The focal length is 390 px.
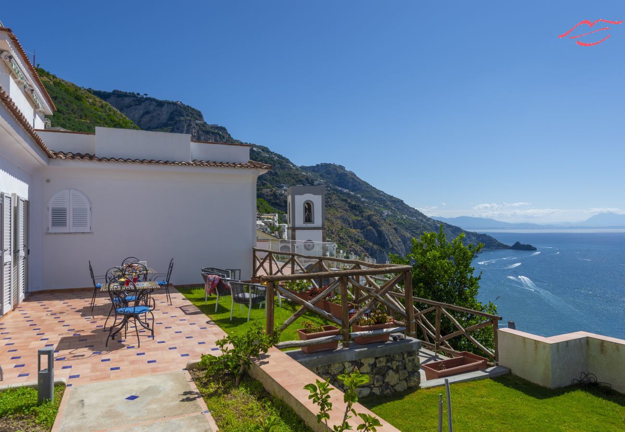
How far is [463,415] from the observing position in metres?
4.95

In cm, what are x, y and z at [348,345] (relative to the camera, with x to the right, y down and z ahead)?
(51, 185, 557)

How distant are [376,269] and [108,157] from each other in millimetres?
9479

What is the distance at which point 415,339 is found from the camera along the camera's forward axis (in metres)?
6.18

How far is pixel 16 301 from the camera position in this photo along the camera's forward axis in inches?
341

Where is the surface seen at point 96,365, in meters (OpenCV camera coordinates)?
(-2.78, 1.92, 5.02)

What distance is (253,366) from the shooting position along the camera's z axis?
4352 millimetres

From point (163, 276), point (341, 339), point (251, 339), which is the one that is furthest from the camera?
point (163, 276)

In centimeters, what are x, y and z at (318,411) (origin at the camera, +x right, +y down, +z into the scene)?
(5, 150, 299)

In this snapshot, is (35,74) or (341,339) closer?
(341,339)

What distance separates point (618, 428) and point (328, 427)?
13.8ft

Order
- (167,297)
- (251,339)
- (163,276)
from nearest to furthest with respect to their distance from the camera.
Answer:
(251,339), (167,297), (163,276)

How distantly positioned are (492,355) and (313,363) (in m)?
4.31

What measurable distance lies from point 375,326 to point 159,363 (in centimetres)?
304

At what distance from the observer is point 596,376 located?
5.95 meters

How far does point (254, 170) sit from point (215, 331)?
6.59m

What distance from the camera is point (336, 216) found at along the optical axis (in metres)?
73.7

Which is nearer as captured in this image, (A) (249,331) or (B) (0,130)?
(A) (249,331)

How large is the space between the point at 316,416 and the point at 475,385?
408 centimetres

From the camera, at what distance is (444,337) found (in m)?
8.05

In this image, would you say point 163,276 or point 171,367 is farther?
point 163,276

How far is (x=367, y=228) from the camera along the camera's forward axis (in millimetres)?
78312

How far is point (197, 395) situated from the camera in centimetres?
396
